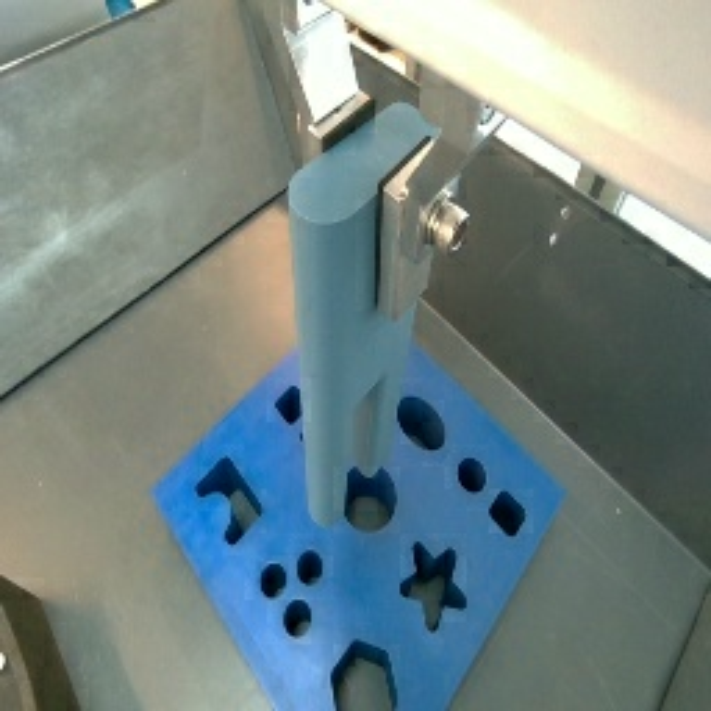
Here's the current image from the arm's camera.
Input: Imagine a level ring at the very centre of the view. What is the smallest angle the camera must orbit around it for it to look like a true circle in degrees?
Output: 36
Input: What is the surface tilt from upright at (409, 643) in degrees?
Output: 89
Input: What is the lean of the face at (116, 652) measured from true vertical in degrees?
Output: 90
